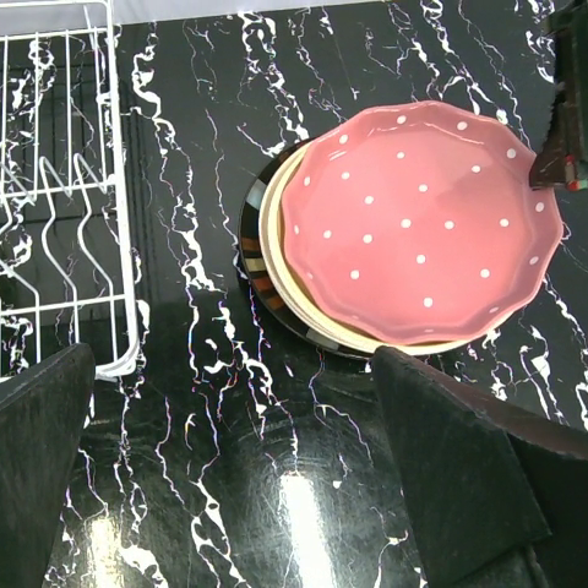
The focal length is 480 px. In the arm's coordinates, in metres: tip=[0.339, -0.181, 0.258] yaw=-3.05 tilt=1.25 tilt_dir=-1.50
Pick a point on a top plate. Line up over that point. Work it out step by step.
Top plate: pixel (420, 221)
Where the gripper would land: (220, 439)
Offset right in the image ≈ 0.145 m
Offset up in the image ≈ 0.154 m
Image right, in the arm's axes = (cos(yaw), sin(yaw)) = (cos(-3.05), sin(-3.05)) = (-0.996, -0.091)
Image up, in the arm's axes = (-sin(yaw), cos(yaw)) = (0.091, -0.996)
Move = offset right · image right + offset up · image up = 0.145 · (-0.996, -0.091) + 0.154 · (0.091, -0.996) = (-0.130, -0.167) m
Goal = tip + move = (0.339, -0.181) + (-0.130, -0.167) = (0.209, -0.348) m
Distance to move = √((-0.130)² + (-0.167)²) = 0.212 m
Already lined up (within 0.02 m)? 0.212 ≥ 0.02, so no
